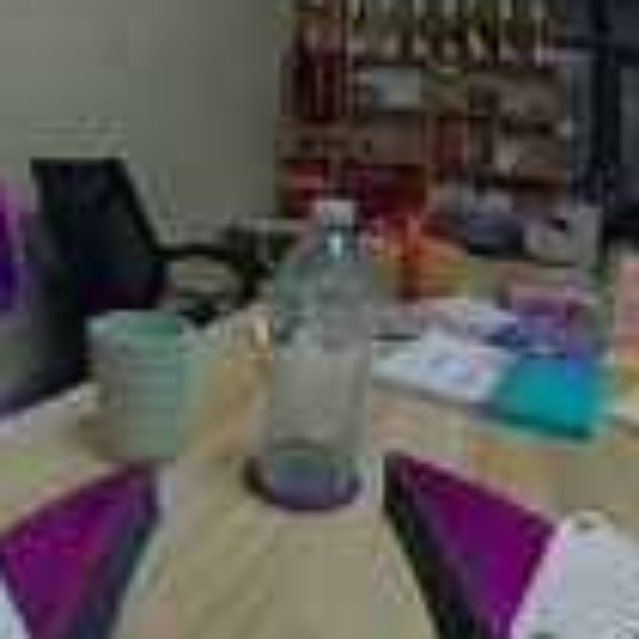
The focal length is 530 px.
nearest pick (the spot at pixel (635, 106), the spot at pixel (538, 307)):
The spot at pixel (538, 307)
the spot at pixel (471, 112) behind the spot at pixel (550, 325) (depth):
2.20 metres
nearer item, the spot at pixel (307, 88) vs the spot at pixel (623, 416):
The spot at pixel (623, 416)
range to the spot at pixel (569, 51):
2.99 metres
real distance the spot at pixel (635, 106) to the spot at pixel (623, 416):
3.39 metres
